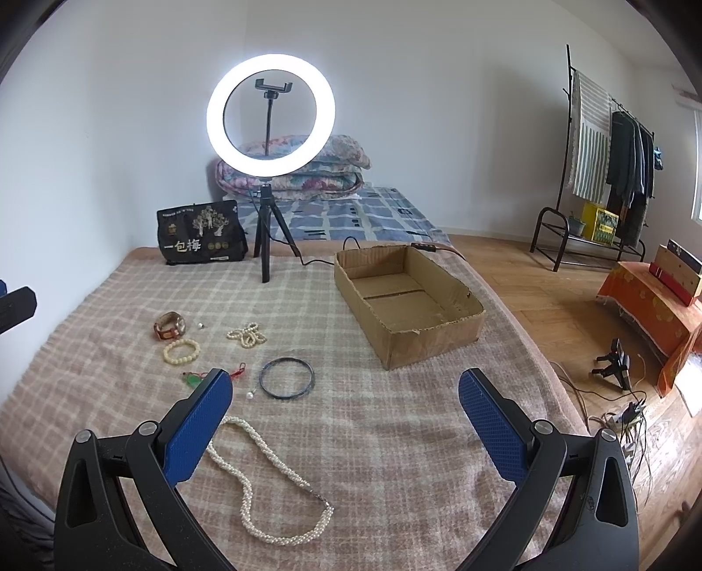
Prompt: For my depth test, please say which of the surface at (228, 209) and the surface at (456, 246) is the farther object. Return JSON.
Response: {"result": "surface at (456, 246)"}

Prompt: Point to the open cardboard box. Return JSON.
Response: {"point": [408, 298]}

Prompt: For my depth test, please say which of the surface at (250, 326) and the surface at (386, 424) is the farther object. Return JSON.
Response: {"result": "surface at (250, 326)"}

